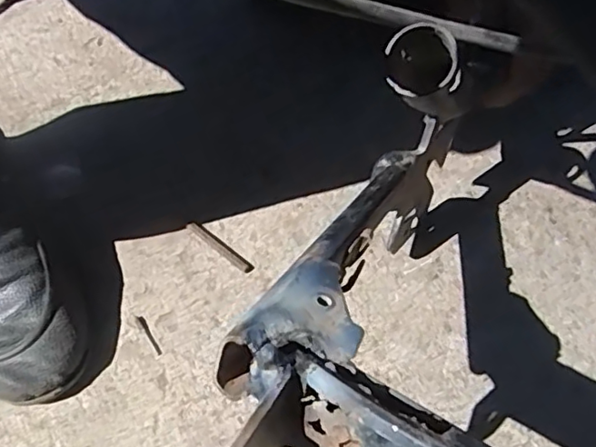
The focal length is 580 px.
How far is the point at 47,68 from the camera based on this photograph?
1.888 feet

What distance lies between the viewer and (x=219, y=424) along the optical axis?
0.371 metres

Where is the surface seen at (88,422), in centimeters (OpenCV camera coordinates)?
(-13.5, 12.8, 37.5)

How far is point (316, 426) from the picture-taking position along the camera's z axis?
0.204m

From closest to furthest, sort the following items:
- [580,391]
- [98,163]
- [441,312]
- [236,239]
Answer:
[580,391], [441,312], [236,239], [98,163]

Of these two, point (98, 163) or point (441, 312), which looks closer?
point (441, 312)

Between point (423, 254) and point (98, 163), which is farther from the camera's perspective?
point (98, 163)

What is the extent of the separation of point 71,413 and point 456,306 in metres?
0.269

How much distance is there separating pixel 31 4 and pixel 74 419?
0.472 meters

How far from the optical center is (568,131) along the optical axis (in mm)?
492

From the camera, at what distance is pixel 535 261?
1.398 feet

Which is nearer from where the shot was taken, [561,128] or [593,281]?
[593,281]

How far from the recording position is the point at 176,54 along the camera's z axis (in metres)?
0.581

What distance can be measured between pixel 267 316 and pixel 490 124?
358 millimetres

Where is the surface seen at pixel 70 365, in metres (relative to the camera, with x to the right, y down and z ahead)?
(-0.146, 0.091, 0.374)

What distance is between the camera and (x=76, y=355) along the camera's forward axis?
379 mm

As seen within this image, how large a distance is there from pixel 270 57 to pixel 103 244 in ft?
0.831

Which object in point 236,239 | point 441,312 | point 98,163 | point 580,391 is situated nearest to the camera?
point 580,391

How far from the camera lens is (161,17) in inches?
24.76

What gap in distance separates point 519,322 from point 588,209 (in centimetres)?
11.9

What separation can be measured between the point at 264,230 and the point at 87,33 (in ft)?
1.038

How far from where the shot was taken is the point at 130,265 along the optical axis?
0.442 m

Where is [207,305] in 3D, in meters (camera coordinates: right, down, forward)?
(-0.065, 0.059, 0.420)
